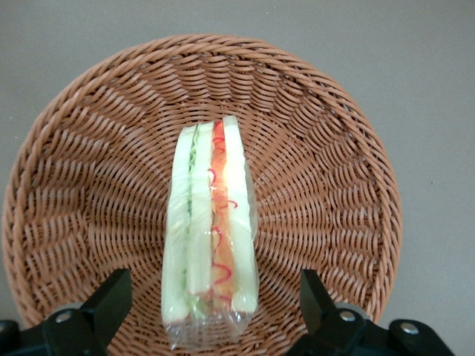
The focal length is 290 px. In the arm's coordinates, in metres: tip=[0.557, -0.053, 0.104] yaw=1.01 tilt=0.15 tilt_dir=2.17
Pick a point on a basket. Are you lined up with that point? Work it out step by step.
Basket: at (84, 211)
Where the gripper would land: (218, 273)
Error right in the picture ≈ -0.115 m
Error up in the picture ≈ 0.026 m
Picture right, in the arm's axes = (cos(yaw), sin(yaw)) = (cos(1.01), sin(1.01)) = (0.532, 0.847)
Picture up, in the arm's axes = (-sin(yaw), cos(yaw)) = (-0.847, 0.532)
Move = error right * picture right + error up * picture up = -0.115 * (0.532, 0.847) + 0.026 * (-0.847, 0.532) = (-0.083, -0.084) m
New position = tip + move = (0.557, -0.053) + (-0.083, -0.084) = (0.474, -0.137) m
Length of the move = sqrt((-0.083)^2 + (-0.084)^2) = 0.118 m
Lined up (within 0.02 m)? 0.118 >= 0.02, so no
